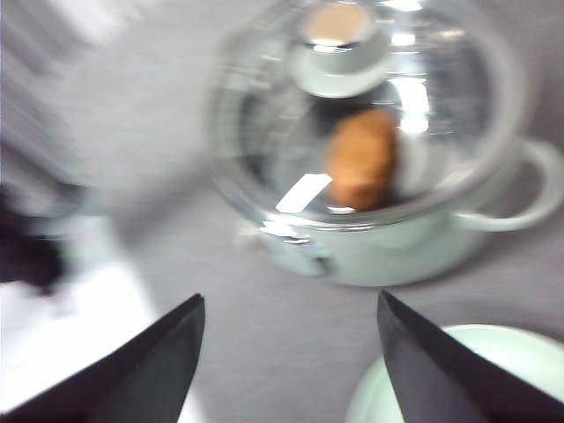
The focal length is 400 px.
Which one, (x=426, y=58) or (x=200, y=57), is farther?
(x=200, y=57)

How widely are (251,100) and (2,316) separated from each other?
40.3 cm

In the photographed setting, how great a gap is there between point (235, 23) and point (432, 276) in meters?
0.489

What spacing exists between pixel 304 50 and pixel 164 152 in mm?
310

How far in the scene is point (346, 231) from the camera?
0.259m

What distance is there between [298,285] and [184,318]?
0.292m

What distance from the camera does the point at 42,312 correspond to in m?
0.466

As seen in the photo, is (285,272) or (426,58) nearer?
(426,58)

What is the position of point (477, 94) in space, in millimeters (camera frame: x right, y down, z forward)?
(153, -94, 327)

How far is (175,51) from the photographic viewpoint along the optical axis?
62.8cm

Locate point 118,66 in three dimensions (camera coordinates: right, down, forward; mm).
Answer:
(-279, -235, 653)

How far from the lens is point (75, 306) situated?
457 millimetres

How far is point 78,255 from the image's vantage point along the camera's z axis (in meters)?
0.493

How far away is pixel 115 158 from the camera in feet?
1.826

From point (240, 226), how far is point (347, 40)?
0.246 metres

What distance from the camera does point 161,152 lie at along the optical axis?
0.535m

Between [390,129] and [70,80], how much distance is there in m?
0.591

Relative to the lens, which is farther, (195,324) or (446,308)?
(446,308)

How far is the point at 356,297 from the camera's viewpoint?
369 millimetres

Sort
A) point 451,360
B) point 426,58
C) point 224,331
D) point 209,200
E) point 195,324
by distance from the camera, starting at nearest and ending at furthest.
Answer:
point 451,360 → point 195,324 → point 426,58 → point 224,331 → point 209,200

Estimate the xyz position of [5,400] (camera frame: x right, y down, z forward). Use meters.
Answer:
(-0.308, 0.207, 0.429)

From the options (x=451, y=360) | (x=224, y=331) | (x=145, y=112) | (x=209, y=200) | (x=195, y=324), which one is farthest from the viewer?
(x=145, y=112)

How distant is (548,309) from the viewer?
0.319m
